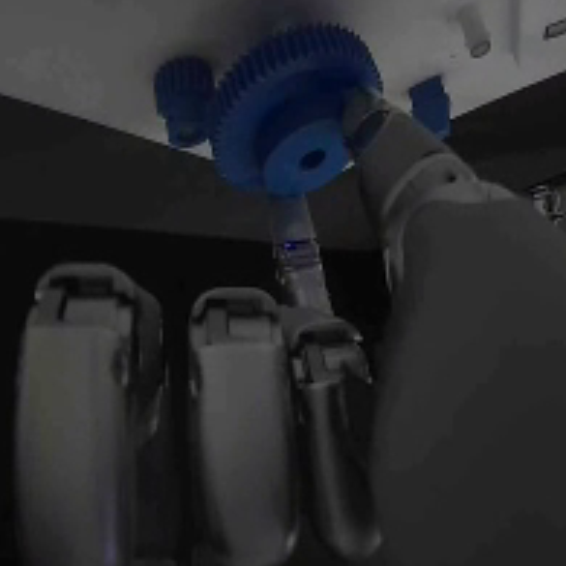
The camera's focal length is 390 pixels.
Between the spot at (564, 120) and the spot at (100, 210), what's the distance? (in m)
0.376 meters

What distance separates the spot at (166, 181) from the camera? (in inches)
8.7 inches

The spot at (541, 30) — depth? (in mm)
133 millimeters

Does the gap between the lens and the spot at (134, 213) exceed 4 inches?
Yes

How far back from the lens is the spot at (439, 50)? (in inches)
6.2 inches

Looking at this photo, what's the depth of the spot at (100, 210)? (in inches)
9.0 inches

